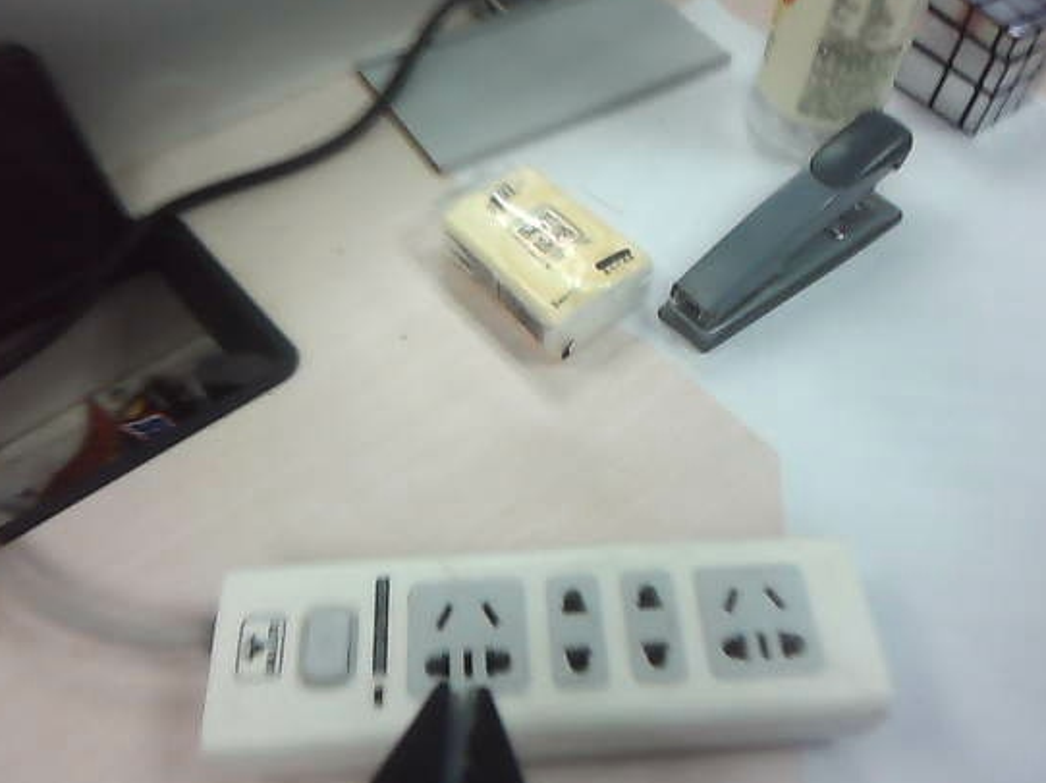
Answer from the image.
Prompt: Estimate the physical length of the power strip from the picture. Use inches. Leave out the unit.
Response: 7.7

